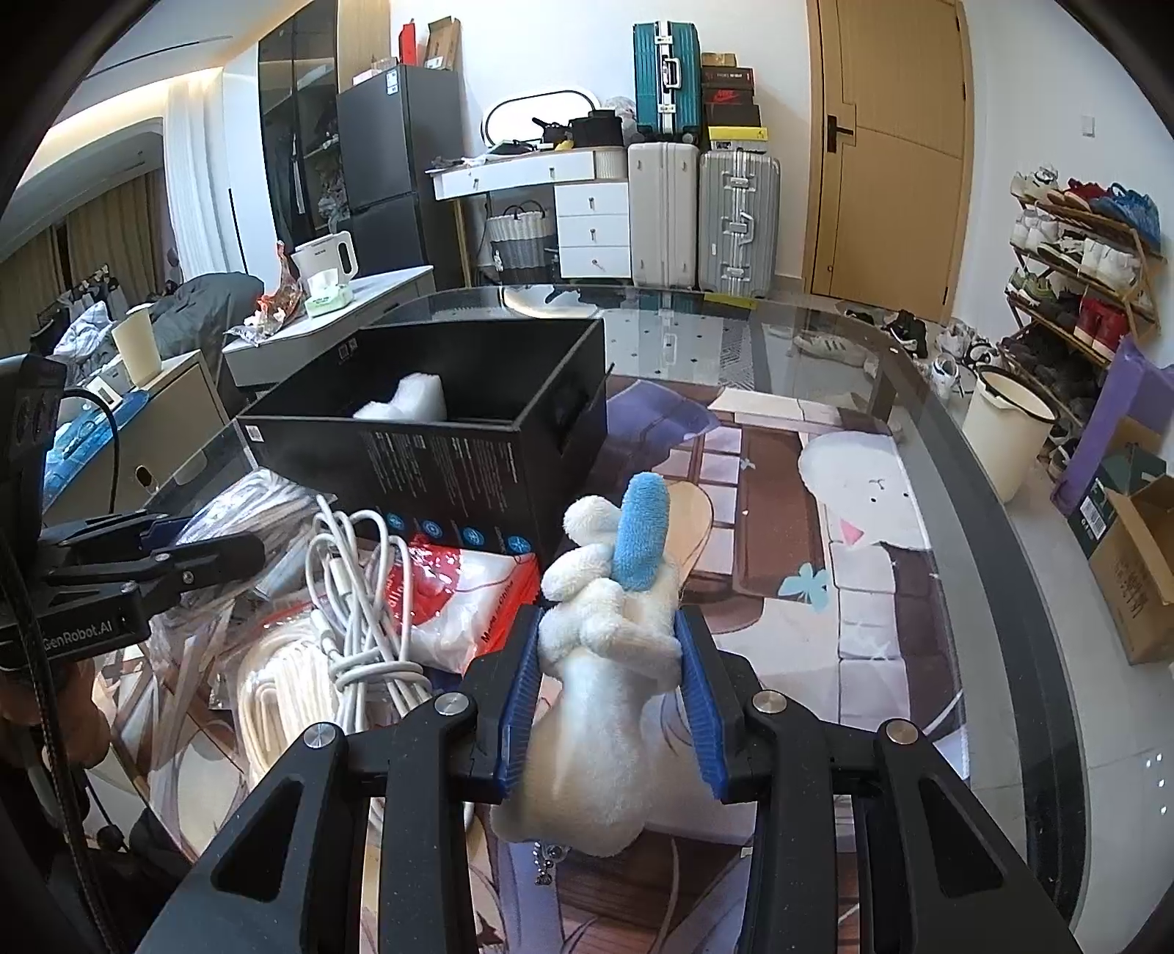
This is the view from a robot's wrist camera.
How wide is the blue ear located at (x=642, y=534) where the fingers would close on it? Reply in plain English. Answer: Just about 1.2 cm.
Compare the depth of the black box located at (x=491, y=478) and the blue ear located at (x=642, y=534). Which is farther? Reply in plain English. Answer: Probably the black box.
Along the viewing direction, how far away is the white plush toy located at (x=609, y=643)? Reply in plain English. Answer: 9.4 cm from the camera.
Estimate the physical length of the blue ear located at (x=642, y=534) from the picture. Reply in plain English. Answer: Approximately 3.1 cm.
